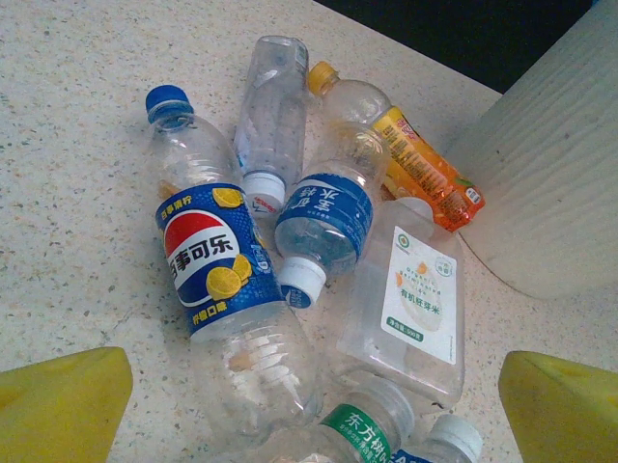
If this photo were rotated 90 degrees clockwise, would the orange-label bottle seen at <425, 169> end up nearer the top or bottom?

bottom

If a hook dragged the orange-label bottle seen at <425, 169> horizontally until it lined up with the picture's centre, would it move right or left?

left

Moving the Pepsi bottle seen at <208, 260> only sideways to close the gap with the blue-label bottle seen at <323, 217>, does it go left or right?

right

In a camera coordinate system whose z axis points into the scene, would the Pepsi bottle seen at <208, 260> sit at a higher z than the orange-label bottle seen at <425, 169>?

no

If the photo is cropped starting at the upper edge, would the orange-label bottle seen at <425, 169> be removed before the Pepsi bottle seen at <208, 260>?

yes

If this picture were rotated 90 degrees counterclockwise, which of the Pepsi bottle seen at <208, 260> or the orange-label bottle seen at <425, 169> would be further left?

the orange-label bottle

